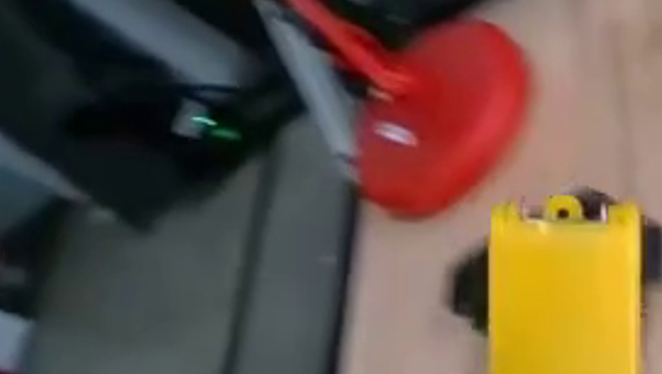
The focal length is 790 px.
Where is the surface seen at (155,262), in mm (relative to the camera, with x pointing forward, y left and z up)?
(3493, 711, -324)

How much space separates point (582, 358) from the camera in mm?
87

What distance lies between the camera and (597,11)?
51.2cm

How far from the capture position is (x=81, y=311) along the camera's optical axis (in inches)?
151.76

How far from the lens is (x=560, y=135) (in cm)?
48.2

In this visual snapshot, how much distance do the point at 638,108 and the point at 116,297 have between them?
341.3 centimetres

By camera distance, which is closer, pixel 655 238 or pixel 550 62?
pixel 655 238

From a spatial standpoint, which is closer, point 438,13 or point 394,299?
point 394,299

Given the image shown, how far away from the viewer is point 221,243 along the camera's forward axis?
311.1 centimetres

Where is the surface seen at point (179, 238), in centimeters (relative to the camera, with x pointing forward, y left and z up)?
(342.4, 59.8, -21.8)

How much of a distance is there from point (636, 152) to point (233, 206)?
9.229ft

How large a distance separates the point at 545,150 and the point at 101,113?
0.465 meters

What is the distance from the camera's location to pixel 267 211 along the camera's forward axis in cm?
295.3

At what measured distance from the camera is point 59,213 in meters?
4.663

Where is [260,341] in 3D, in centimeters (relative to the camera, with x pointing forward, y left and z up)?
(257.1, 21.6, -49.0)

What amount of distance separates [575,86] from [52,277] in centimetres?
420.0

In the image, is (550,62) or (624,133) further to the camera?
(550,62)

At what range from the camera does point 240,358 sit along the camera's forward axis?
261.5 centimetres

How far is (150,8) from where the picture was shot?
3.121 metres

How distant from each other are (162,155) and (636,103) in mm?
542

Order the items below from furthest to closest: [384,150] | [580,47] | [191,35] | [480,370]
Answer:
1. [191,35]
2. [384,150]
3. [580,47]
4. [480,370]

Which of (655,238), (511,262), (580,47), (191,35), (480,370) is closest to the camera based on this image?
(511,262)

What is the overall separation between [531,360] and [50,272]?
4603mm
